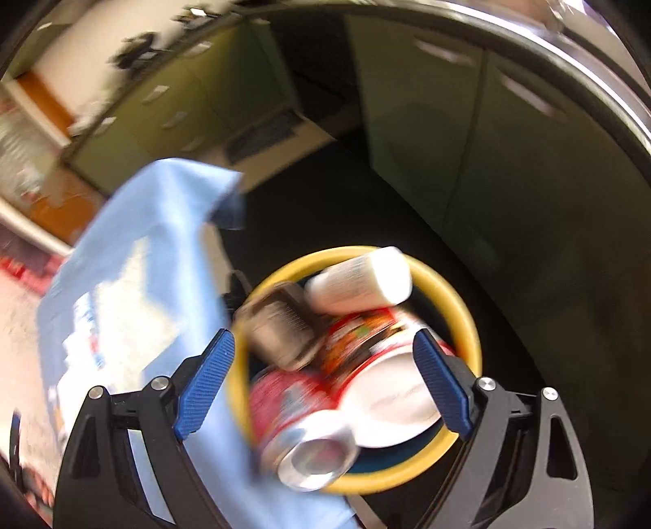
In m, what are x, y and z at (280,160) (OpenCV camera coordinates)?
(-0.230, -0.570, 1.243)

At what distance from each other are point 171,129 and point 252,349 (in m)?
1.462

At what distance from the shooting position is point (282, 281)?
0.236 metres

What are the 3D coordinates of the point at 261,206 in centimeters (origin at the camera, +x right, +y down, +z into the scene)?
(-29.1, -28.2, 112.8)

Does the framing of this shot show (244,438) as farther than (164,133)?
No

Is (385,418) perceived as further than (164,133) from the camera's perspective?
No

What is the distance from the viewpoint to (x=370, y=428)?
0.175 meters

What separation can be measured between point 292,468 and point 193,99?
1558mm

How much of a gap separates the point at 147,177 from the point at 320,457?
0.373 metres

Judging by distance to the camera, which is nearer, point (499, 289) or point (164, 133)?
point (499, 289)

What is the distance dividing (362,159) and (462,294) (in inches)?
27.17

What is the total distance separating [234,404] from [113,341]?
0.177 meters

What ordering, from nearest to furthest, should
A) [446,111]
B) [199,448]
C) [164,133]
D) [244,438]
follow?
[199,448], [244,438], [446,111], [164,133]

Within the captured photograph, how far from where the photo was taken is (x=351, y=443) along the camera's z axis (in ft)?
0.414

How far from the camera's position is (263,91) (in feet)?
3.970

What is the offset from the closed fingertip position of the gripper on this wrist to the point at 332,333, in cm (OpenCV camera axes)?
(0.7, 2.4, 9.1)

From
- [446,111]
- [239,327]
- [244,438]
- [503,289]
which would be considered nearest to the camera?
[244,438]

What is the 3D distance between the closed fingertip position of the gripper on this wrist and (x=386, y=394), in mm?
93

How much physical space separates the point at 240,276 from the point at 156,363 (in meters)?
0.597

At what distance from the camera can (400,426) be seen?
17.9cm

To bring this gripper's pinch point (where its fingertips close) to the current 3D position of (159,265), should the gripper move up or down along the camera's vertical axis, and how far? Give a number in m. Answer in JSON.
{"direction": "up", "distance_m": 0.038}

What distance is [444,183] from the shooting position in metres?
0.600

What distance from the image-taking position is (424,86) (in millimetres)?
402

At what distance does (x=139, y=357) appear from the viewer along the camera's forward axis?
0.196 meters

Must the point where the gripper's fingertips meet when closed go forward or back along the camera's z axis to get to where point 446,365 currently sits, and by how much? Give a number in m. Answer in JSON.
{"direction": "back", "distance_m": 0.049}

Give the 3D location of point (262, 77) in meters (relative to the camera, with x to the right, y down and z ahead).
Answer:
(-0.355, -1.110, 1.127)

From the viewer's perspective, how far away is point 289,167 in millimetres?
1188
